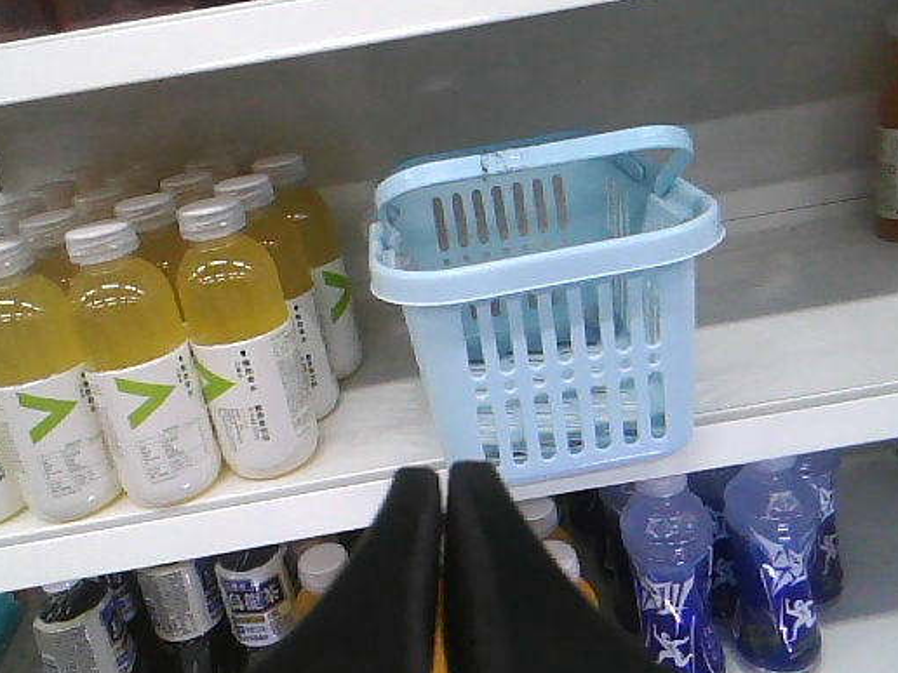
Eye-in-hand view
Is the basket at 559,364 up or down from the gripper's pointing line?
It's down in the gripper's frame.
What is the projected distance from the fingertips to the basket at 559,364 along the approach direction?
Around 332 mm to go.
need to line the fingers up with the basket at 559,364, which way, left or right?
For the basket at 559,364, it's right.
